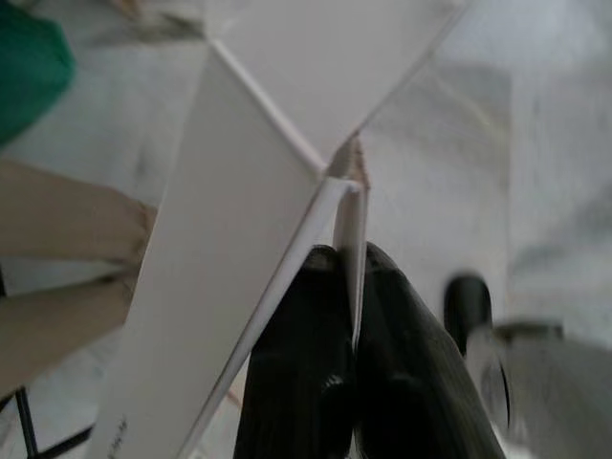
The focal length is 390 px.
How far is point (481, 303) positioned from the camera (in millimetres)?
543

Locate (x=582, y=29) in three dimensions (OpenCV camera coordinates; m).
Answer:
(0.454, -0.332, 0.631)

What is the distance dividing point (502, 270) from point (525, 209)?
10.4 cm

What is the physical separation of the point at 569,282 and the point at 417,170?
0.29 meters

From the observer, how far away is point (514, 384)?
297 mm

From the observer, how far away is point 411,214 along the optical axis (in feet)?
2.13

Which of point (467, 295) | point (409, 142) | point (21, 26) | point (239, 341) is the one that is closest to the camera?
point (239, 341)

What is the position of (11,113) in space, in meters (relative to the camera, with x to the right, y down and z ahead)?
(-0.665, -0.262, 0.862)

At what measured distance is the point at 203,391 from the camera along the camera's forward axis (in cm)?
7.7

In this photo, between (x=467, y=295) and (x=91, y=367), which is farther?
(x=91, y=367)

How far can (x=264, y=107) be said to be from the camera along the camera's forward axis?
2.40 inches

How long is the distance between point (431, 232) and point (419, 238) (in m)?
0.02

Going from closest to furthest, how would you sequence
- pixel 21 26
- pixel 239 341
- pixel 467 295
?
1. pixel 239 341
2. pixel 467 295
3. pixel 21 26

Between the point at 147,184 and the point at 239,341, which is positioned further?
the point at 147,184

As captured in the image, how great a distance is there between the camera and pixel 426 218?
64.4 centimetres

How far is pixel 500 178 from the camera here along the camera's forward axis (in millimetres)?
628

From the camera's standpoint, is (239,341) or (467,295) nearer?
(239,341)

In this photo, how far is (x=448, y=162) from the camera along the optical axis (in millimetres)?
645

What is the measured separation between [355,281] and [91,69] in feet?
3.33

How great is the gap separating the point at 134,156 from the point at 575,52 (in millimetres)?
858

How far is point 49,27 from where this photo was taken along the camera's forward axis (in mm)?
868

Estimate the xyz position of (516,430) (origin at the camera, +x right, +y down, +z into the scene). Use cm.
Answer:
(15.2, 14.6, 27.8)

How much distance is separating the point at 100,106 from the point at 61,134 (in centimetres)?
11.5
